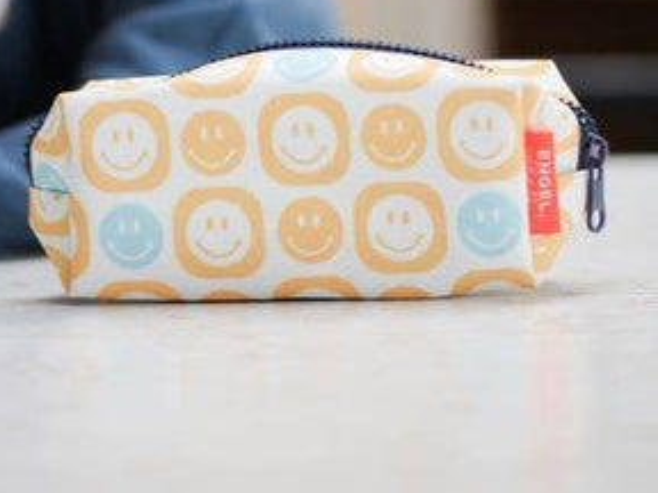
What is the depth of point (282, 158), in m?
1.509
